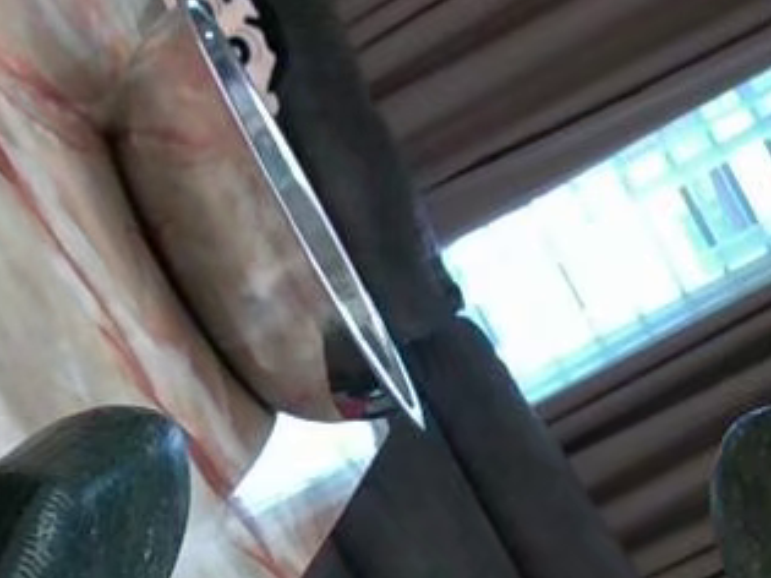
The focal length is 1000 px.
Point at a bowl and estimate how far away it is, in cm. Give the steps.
Pixel: (236, 224)
Opposite edges: (137, 51), (349, 418)
Size in pixels = sqrt((349 - 137)^2 + (418 - 51)^2) = 424 px
Real size: about 13.9 cm
Distance = focal length * real size / size in pixels = 1000 * 13.9 / 424 = 32.8 cm
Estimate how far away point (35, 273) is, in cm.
21.5
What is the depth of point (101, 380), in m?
0.22
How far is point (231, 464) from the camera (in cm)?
29.4
